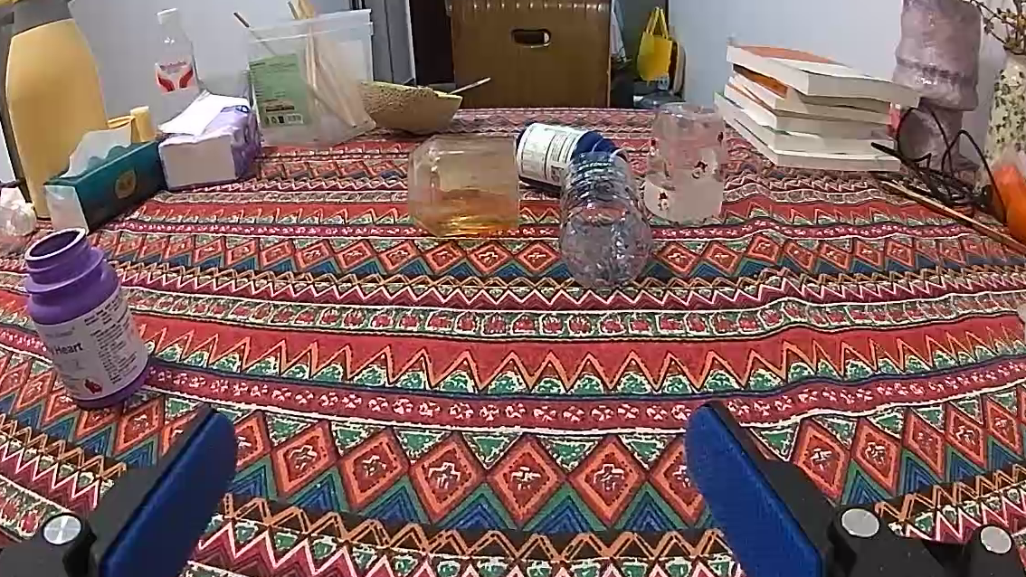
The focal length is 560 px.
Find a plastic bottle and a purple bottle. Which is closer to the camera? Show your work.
Plastic bottle: pixel (603, 223), depth: about 34.5 cm
Purple bottle: pixel (81, 317), depth: about 25.3 cm
Depths: 25.3 < 34.5
Closer: purple bottle
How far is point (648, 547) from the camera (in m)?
0.19
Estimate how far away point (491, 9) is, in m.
1.26
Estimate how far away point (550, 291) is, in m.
0.37
